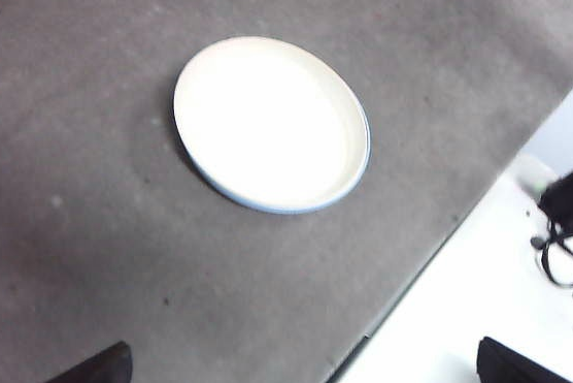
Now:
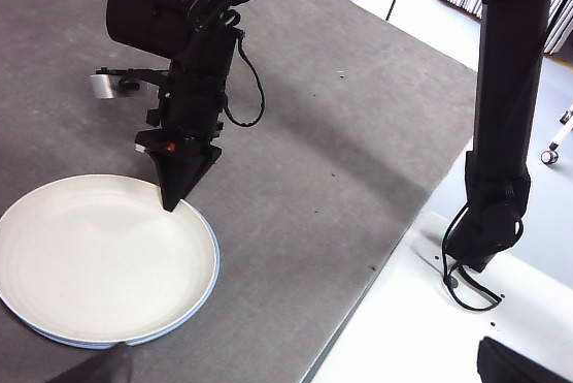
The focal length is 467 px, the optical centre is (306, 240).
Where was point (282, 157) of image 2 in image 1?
[372, 72]
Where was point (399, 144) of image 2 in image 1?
[508, 64]
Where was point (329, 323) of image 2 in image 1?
[400, 276]
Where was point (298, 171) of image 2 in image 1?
[387, 92]
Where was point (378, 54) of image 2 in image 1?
out of view
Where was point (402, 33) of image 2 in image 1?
out of view
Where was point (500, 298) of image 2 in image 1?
out of view
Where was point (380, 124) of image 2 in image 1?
[490, 36]
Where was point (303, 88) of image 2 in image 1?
out of view
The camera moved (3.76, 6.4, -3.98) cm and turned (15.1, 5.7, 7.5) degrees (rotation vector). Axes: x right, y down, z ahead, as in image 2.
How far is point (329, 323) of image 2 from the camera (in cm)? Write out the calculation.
Match in image 1: (400, 276)
Lens distortion: small
With the camera's turn undone = (400, 276) rotated by (-15.1, -5.7, -7.5) degrees = (368, 393)
Disparity in y = 393 - 323 = 70 px
Pixels from centre = 393 - 240 = 153 px
Depth = (focal length * move down - pixels from centre * move ahead) / disparity = (467 * 6.4 - 153 * (-3.98)) / 70 = (2988.8 - (-608.94)) / 70 = 3597.74 / 70 = 51.4 cm
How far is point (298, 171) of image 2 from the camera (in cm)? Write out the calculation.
Match in image 1: (387, 92)
Lens distortion: small
With the camera's turn undone = (387, 92) rotated by (-15.1, -5.7, -7.5) degrees = (326, 215)
Disparity in y = 215 - 171 = 44 px
Pixels from centre = 215 - 240 = -25 px
Depth = (focal length * move down - pixels from centre * move ahead) / disparity = (467 * 6.4 - (-25) * (-3.98)) / 44 = (2988.8 - 99.5) / 44 = 2889.3 / 44 = 65.7 cm
